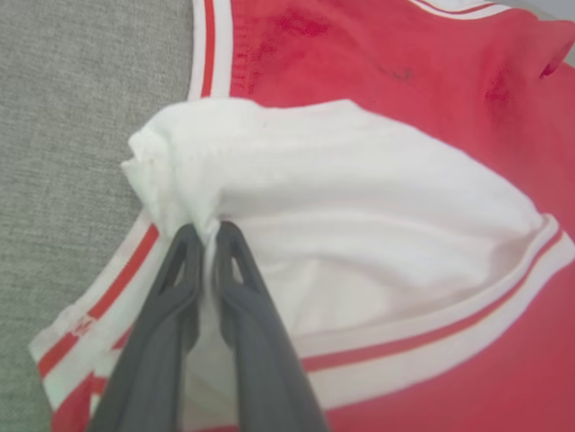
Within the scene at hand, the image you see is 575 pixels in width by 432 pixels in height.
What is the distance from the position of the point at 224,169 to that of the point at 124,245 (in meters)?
0.038

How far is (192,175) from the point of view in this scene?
0.114 metres

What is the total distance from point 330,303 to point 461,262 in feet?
0.176

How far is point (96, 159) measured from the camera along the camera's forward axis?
11.3cm

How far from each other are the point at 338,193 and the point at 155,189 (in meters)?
0.060

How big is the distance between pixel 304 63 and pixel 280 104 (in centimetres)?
2.6

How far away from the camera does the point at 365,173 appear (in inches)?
5.33

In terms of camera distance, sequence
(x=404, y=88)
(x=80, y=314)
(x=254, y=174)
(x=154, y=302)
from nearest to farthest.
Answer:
(x=154, y=302) → (x=80, y=314) → (x=254, y=174) → (x=404, y=88)

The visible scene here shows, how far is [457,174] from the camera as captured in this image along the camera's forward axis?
150 mm

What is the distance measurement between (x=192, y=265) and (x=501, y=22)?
23.9 cm

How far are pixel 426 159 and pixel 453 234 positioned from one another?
1.15 inches

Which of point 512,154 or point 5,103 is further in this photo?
point 512,154

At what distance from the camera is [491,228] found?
15.3 cm

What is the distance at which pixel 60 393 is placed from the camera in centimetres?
8.7

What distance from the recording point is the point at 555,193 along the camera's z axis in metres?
0.206

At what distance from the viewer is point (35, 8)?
12.5cm

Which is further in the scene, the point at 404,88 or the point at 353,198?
the point at 404,88

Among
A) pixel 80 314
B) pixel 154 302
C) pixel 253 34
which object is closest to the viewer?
pixel 154 302

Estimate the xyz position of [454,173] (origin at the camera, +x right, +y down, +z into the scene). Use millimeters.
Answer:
(61, -16, 150)

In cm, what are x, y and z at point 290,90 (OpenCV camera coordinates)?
(0.1, -5.1, 15.4)

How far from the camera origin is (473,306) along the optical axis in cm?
13.7

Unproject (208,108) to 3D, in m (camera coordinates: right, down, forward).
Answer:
(-0.027, -0.037, 0.128)

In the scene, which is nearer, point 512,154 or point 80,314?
point 80,314
